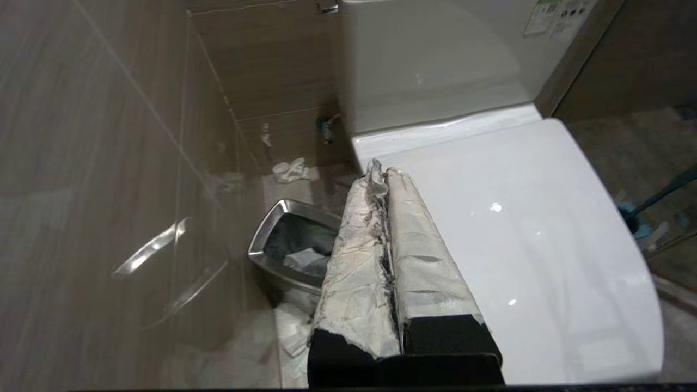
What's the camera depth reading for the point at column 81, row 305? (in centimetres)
27.4cm.
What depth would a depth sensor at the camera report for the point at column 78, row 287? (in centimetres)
27.5cm.
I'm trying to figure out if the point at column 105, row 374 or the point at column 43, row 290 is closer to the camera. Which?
The point at column 43, row 290.
